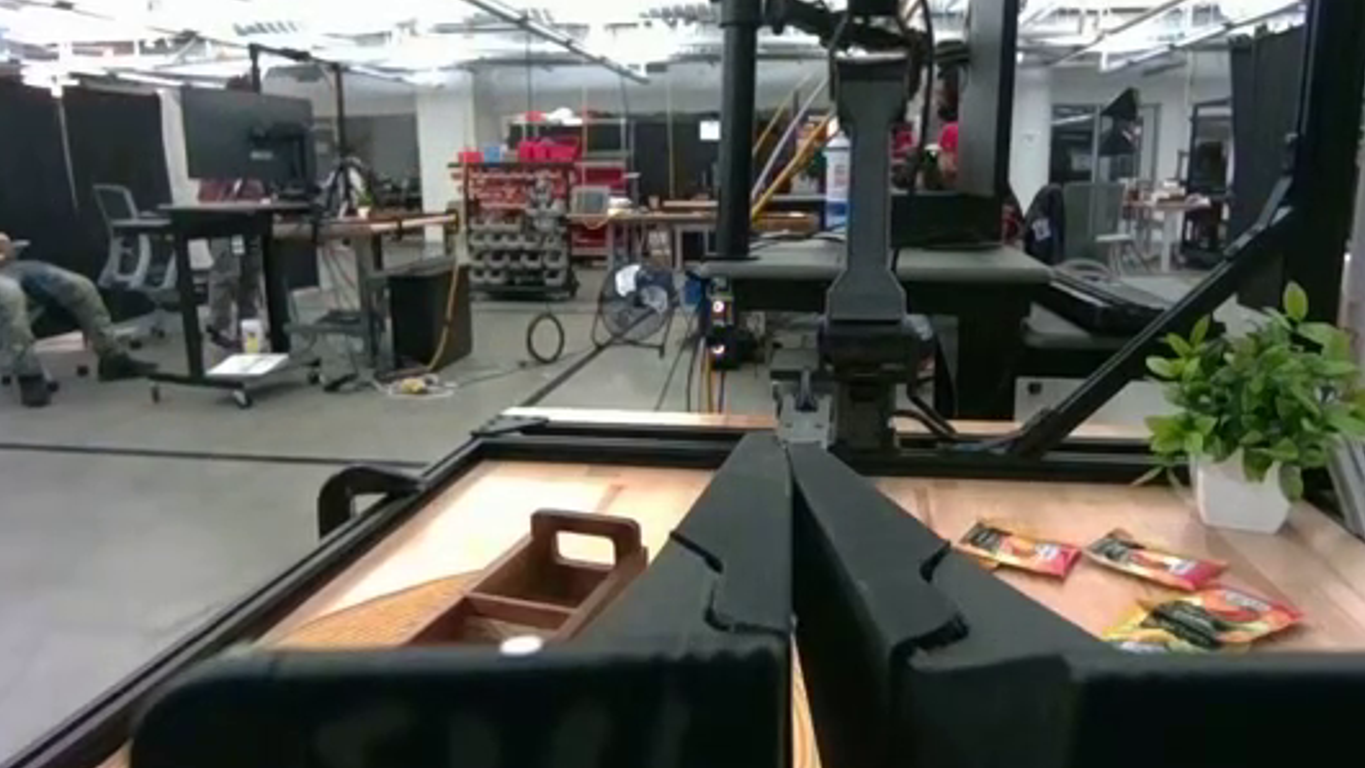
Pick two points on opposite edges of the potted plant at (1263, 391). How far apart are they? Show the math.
True size ≈ 13.7 cm
Edges: (1190, 465), (1330, 325)
Size in pixels = √((1330 − 1190)² + (465 − 325)²) = 198 px
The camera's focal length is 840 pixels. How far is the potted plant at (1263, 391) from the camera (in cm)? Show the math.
Distance from the camera = focal length × true size / size in pixels = 840 × 13.7 / 198 = 58.1 cm
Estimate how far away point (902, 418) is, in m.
0.811
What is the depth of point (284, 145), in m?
3.892
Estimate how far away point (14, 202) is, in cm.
366.1
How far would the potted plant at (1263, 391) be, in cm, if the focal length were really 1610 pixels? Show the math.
Distance from the camera = focal length × true size / size in pixels = 1610 × 13.7 / 198 = 111.4 cm
